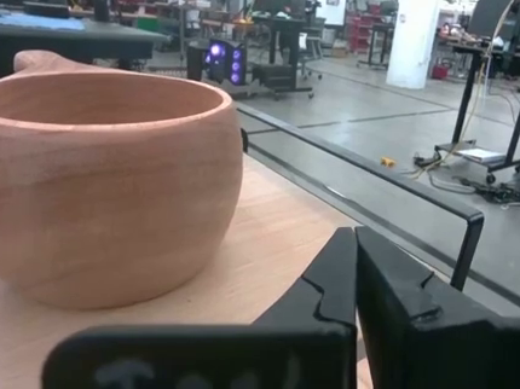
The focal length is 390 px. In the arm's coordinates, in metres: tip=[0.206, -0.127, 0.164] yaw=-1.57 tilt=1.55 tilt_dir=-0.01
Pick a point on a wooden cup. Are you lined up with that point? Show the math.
Wooden cup: pixel (88, 178)
Spot straight below the gripper: (326, 347)
Error right in the image ≈ -0.070 m
Error up in the image ≈ -0.002 m
Image right, in the arm's axes = (cos(yaw), sin(yaw)) = (cos(-1.57), sin(-1.57)) = (0.001, -1.000)
Image up, in the arm's axes = (-sin(yaw), cos(yaw)) = (1.000, 0.001)
Move = error right * image right + error up * image up = -0.070 * (0.001, -1.000) + (-0.002) * (1.000, 0.001) = (-0.002, 0.070) m
Goal = tip + move = (0.206, -0.127) + (-0.002, 0.070) = (0.204, -0.057) m
Distance to move = sqrt((-0.002)^2 + 0.070^2) = 0.070 m
Lined up (within 0.02 m)? 0.070 >= 0.02, so no
